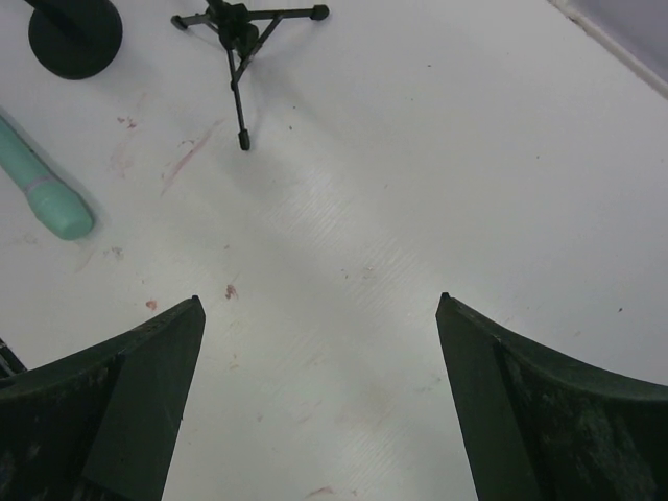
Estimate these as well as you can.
Euclidean distance pixel (x=424, y=268) to pixel (x=159, y=266) (mm) = 293
viewer distance to pixel (x=159, y=266) (mm) = 459
pixel (x=424, y=268) z-depth (mm) = 433
